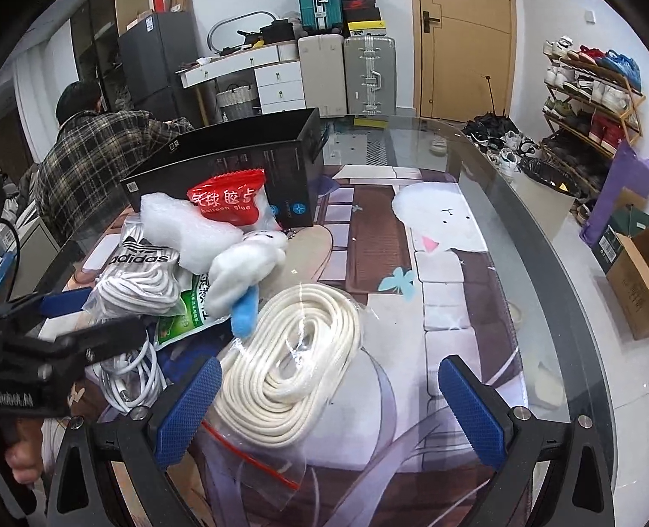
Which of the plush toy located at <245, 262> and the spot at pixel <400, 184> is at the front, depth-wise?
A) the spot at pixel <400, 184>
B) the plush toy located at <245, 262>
B) the plush toy located at <245, 262>
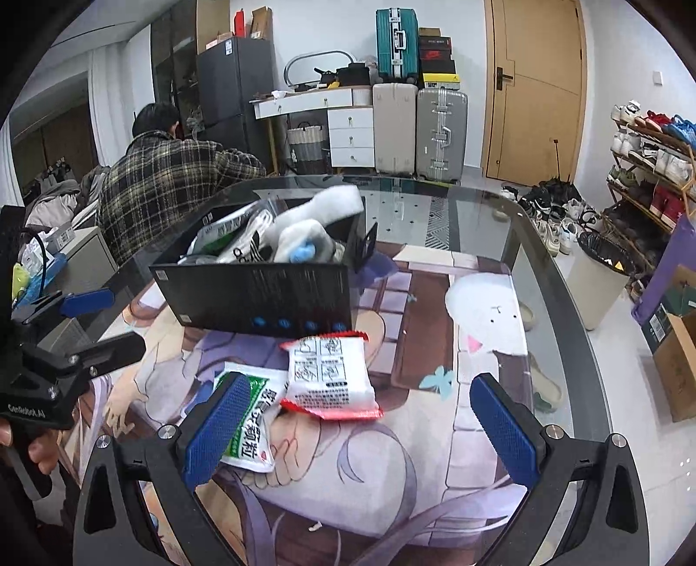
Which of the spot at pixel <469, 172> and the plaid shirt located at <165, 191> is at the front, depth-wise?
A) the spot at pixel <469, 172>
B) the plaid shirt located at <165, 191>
B) the plaid shirt located at <165, 191>
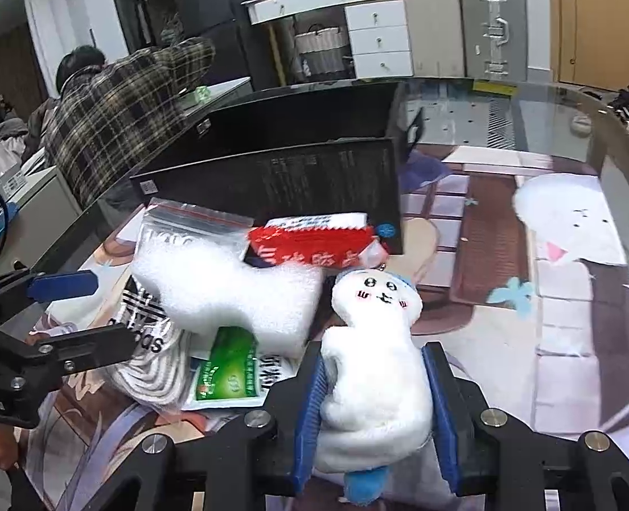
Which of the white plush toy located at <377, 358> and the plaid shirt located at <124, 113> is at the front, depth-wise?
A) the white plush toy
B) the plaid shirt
A) the white plush toy
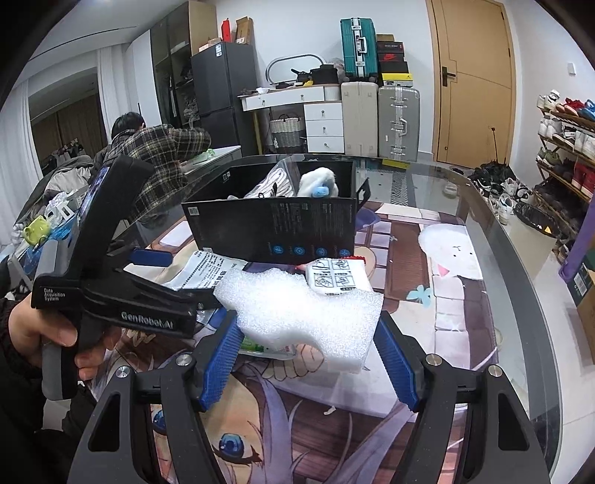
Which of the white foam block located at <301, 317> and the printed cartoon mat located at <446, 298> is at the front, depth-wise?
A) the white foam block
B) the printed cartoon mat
A) the white foam block
